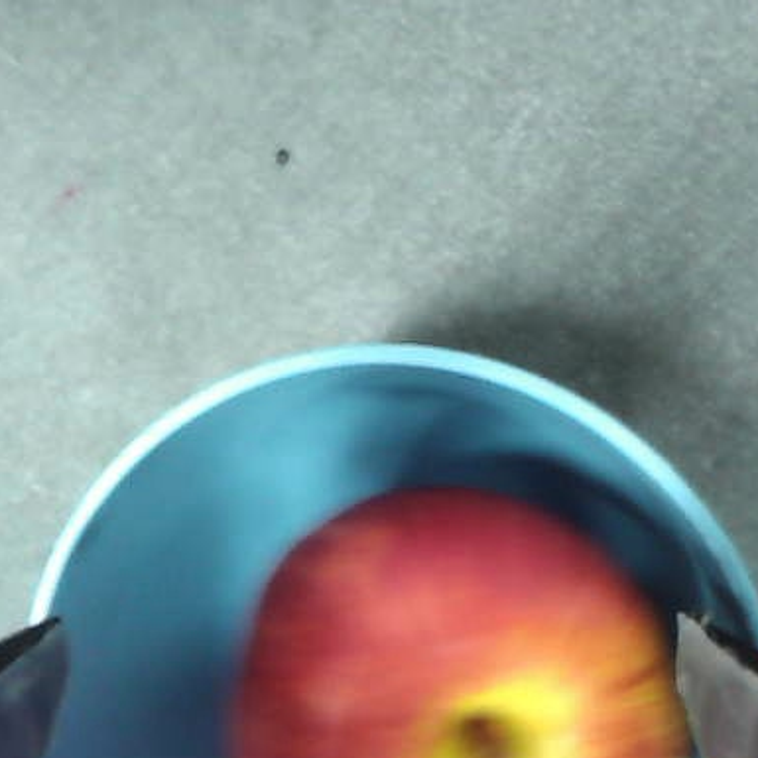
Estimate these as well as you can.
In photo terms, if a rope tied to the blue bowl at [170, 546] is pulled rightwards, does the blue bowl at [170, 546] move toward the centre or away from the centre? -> toward the centre
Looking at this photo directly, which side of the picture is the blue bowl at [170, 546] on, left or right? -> left
